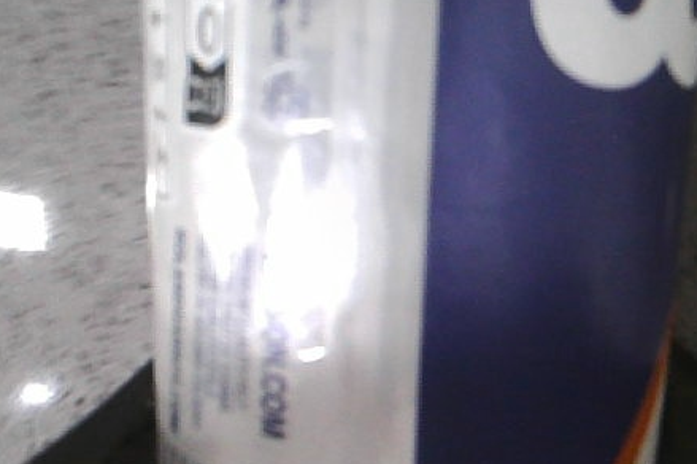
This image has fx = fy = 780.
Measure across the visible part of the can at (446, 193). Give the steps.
True size ≈ 6.2 cm
Edge pixels: (146, 193), (683, 193)
Size in pixels = 683 - 146 = 537 px
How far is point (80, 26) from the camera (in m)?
0.193
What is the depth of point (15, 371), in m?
0.215
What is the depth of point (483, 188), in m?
0.077
